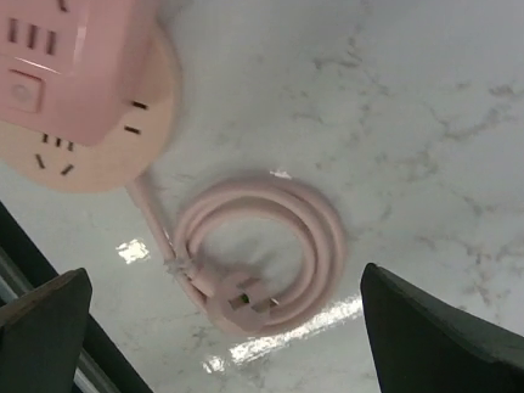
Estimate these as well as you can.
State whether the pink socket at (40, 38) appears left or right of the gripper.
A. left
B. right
A.
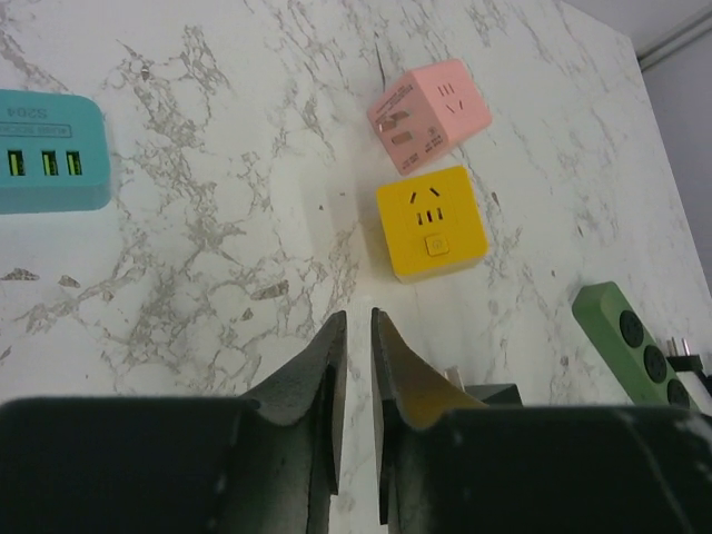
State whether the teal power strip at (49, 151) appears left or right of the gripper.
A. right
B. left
B.
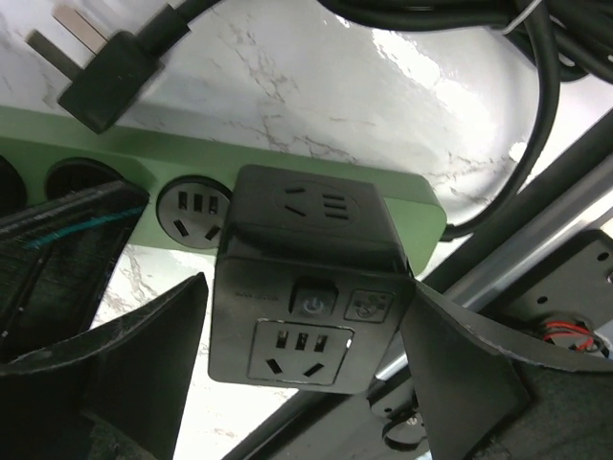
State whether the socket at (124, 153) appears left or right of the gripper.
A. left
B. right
A.
